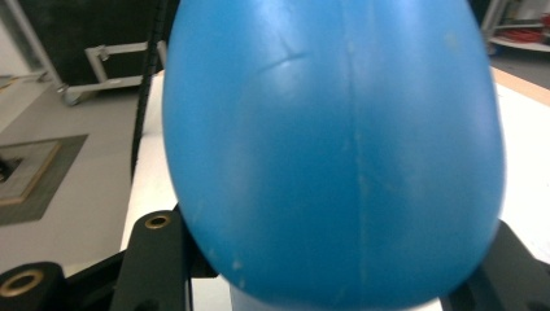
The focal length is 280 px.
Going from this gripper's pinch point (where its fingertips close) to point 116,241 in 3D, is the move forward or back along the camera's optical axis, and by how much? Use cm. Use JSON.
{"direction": "forward", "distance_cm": 94.3}

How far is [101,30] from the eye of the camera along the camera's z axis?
1.627 metres

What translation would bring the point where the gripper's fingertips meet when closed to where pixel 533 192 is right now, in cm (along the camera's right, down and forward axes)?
(21.6, 2.6, 13.1)

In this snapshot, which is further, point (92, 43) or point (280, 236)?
point (92, 43)

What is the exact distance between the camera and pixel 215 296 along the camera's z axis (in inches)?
7.27

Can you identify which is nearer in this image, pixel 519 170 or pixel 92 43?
pixel 519 170

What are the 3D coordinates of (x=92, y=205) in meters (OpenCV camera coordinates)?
(-0.782, 0.216, 1.204)

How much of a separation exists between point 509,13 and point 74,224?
2.915m

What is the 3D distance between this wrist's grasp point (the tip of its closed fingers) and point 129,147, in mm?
1625

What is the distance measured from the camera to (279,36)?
4.6cm

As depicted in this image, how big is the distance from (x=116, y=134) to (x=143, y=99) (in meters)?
1.528

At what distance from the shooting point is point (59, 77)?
1748 mm

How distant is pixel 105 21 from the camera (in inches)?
63.12

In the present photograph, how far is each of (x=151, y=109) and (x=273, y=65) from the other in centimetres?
38.7

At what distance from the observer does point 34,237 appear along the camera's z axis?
1.089m

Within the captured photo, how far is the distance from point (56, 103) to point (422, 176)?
252.3cm

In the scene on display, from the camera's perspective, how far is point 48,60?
65.97 inches

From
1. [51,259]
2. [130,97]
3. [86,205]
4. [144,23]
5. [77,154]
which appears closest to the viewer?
[51,259]

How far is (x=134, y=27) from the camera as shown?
1.654 metres

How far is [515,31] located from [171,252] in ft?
8.934

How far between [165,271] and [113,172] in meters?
1.506

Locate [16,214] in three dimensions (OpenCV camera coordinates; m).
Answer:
(-1.093, 0.251, 1.186)

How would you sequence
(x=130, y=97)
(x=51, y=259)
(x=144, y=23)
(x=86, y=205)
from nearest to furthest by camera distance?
(x=51, y=259), (x=86, y=205), (x=144, y=23), (x=130, y=97)

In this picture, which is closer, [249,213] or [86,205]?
[249,213]

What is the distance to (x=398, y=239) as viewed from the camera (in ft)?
0.167

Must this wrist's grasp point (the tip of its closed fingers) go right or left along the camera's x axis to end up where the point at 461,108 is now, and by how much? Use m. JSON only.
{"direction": "right", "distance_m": 0.024}

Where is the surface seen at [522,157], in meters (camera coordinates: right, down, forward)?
(0.247, 0.002, 0.280)
